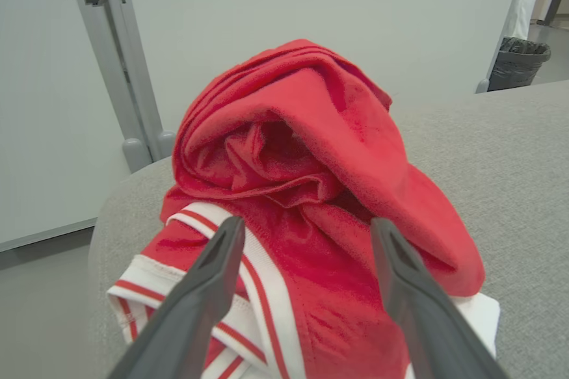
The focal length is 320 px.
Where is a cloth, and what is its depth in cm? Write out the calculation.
Position in the image: (288, 158)
Opposite edges: (177, 136), (406, 369)
Size in the image = sqrt((406 - 177)**2 + (369 - 136)**2) = 327 px
True size ~ 16.7 cm
Depth = focal length * true size / size in the image = 320 * 16.7 / 327 = 16.3 cm
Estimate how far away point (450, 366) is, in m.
0.063
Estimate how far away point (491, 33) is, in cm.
86.3
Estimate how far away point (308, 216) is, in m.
0.158
